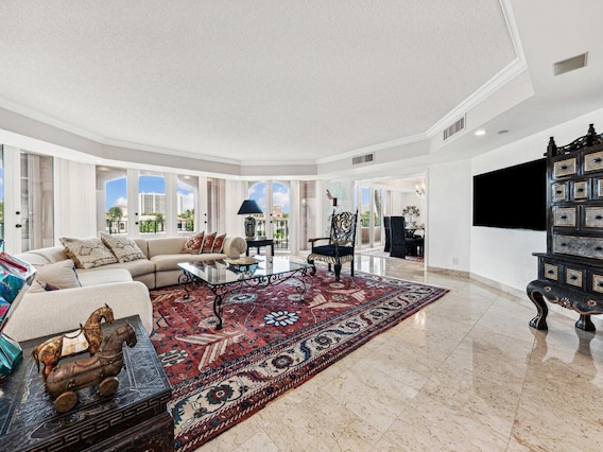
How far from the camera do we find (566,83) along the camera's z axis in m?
2.10

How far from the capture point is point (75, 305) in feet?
5.24

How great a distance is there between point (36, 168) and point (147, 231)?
2.05 metres

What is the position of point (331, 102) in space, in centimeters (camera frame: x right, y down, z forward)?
(37, -150, 319)

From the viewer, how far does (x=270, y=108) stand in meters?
3.37

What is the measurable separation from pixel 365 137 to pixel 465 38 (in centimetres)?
266

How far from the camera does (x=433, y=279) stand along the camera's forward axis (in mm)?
4493

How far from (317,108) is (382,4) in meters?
1.72

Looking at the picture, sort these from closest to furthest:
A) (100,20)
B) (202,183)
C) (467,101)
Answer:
1. (100,20)
2. (467,101)
3. (202,183)

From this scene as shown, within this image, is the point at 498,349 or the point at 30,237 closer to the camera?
the point at 498,349

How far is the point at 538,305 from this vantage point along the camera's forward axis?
2.53 m

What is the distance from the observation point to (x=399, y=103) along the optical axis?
3200mm

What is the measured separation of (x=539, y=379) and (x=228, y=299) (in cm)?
300

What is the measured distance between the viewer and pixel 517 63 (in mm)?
2301

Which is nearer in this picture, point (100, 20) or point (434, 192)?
point (100, 20)

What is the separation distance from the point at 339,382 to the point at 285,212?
5797mm

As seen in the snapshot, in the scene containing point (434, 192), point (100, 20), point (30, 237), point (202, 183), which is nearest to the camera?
point (100, 20)

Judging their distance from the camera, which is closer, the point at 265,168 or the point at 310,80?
the point at 310,80

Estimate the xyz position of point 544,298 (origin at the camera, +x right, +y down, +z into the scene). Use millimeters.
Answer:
(2444, 731, 2631)

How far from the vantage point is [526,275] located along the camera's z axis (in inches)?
136

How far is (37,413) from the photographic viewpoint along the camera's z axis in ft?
2.41

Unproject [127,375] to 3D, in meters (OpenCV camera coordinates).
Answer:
(-0.60, 0.51, 0.91)

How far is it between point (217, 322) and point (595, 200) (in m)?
3.39
